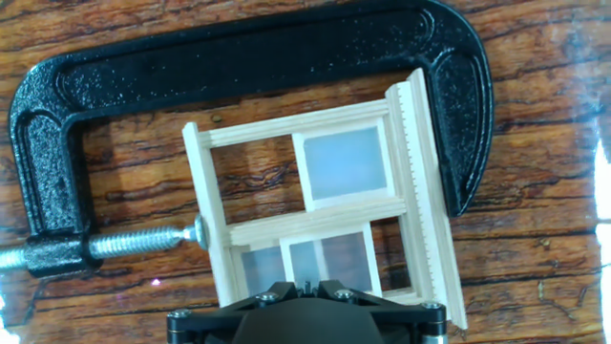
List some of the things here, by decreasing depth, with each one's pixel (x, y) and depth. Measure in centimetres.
1. wooden miniature window frame: [412, 193], 26.9 cm
2. black metal C-clamp: [324, 43], 26.5 cm

